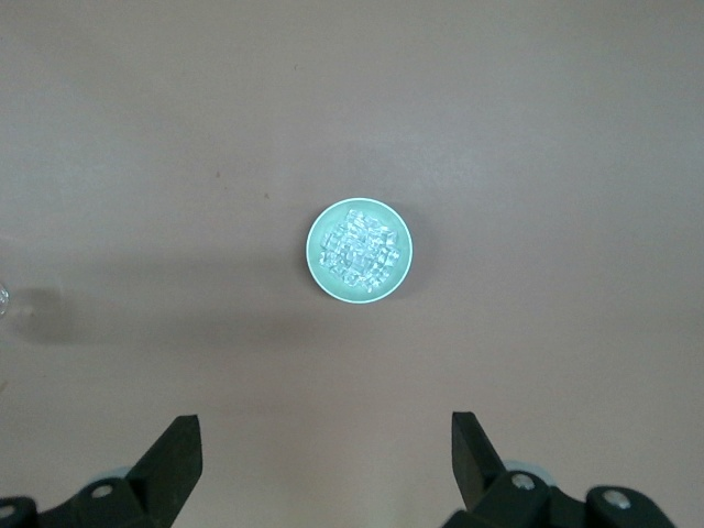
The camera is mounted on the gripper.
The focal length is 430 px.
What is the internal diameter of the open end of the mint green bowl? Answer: 127 millimeters
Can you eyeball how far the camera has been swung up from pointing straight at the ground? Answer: 9 deg
